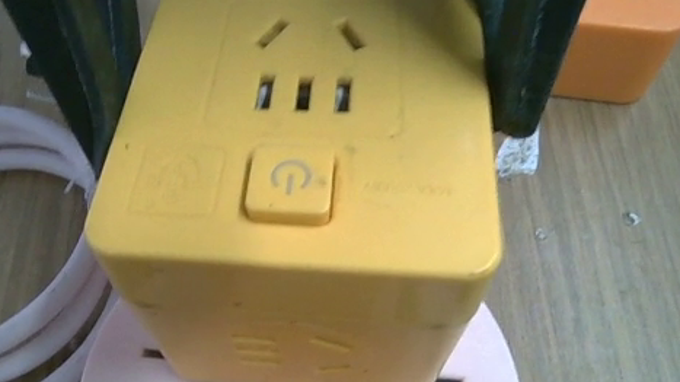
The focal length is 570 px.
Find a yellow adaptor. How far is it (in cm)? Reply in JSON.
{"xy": [293, 222], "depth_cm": 7.8}
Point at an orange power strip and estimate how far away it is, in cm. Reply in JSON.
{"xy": [635, 15], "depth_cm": 16.9}
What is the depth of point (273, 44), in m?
0.10
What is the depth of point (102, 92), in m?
0.09
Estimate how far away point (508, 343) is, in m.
0.16
